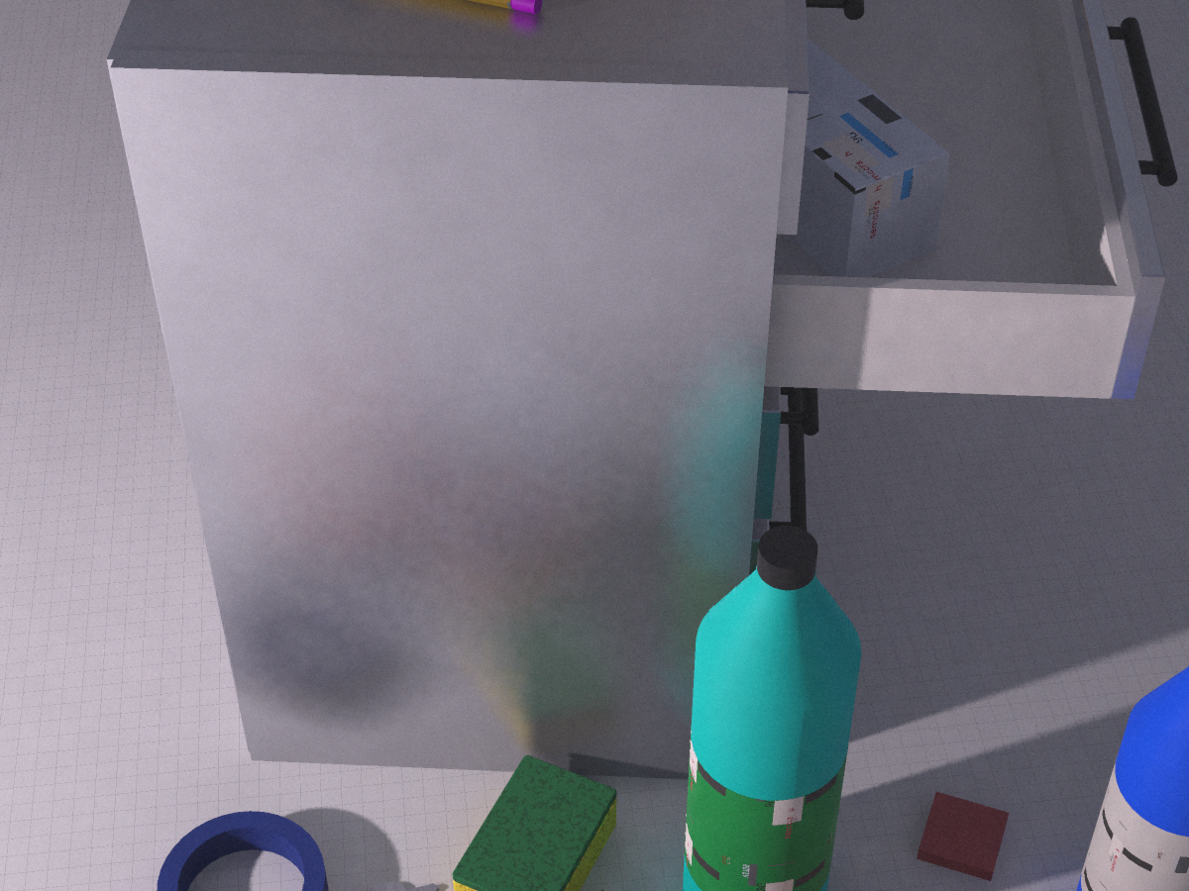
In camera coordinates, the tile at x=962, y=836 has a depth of 48.8 in.
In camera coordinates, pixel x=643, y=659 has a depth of 47.2 in.
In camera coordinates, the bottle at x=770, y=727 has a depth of 40.8 in.
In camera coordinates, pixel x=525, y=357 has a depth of 40.6 in.
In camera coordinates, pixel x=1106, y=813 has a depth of 44.1 in.
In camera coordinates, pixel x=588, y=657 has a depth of 47.2 in.
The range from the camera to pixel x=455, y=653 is 47.4 in.
